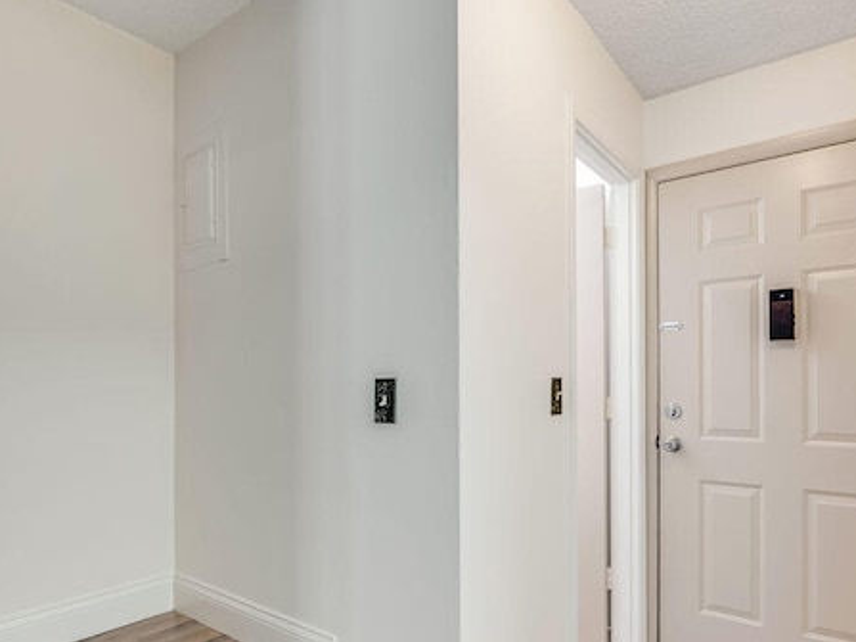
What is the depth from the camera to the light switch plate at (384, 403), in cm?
142.7
